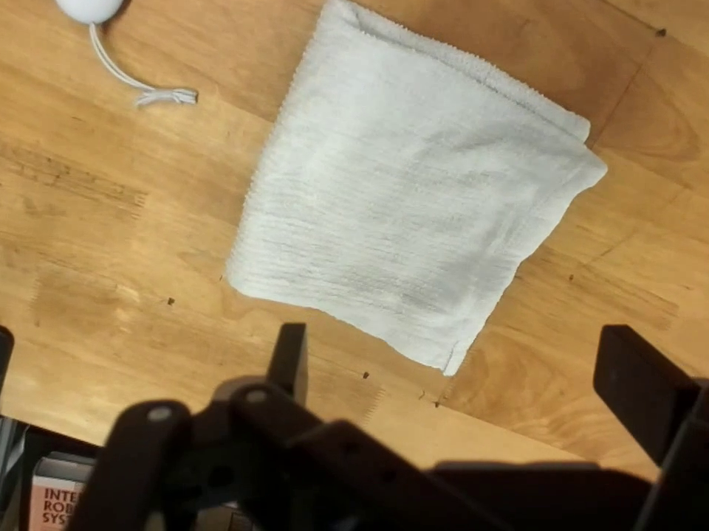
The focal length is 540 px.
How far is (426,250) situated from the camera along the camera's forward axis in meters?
0.386

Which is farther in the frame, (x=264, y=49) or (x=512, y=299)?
(x=512, y=299)

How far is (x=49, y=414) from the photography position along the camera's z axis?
44.1cm

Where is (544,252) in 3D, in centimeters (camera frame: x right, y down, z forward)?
(14.0, -0.9, 40.1)

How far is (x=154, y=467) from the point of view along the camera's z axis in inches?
3.60

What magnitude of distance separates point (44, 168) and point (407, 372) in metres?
0.302

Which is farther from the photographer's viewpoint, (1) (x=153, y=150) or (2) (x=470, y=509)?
(1) (x=153, y=150)

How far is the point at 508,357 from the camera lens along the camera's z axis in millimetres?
434

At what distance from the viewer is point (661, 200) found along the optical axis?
15.28 inches

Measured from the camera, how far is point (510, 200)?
14.46 inches

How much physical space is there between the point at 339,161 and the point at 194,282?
14.3cm

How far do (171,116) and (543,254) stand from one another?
0.278m

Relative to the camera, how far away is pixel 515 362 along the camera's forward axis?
436 millimetres

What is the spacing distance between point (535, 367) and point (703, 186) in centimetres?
17.9

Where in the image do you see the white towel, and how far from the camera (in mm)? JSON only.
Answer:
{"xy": [408, 185], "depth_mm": 368}

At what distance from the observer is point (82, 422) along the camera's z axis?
445 millimetres

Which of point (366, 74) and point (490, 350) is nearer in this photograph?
point (366, 74)

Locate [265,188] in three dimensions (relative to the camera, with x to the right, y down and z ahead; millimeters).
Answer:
(-58, -50, 349)
